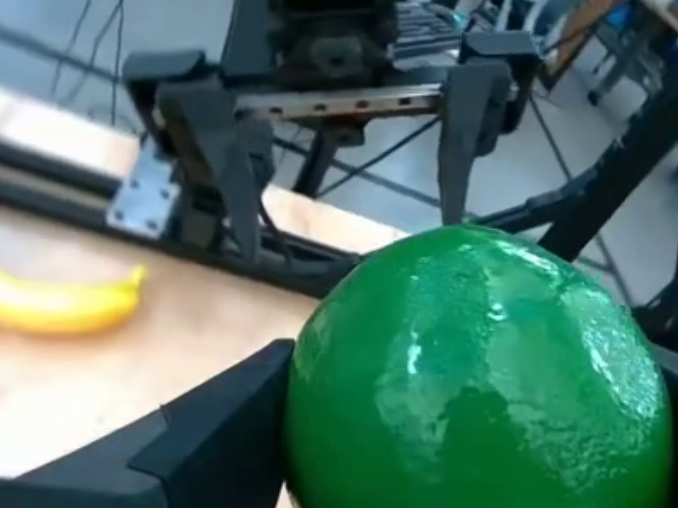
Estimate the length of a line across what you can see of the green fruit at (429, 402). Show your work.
Real span ≈ 5.8 cm
Edges: (288, 402), (666, 402)
Span in pixels = 666 - 288 = 378 px
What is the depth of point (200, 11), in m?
2.794
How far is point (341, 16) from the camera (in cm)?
24.0
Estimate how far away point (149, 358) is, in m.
0.469
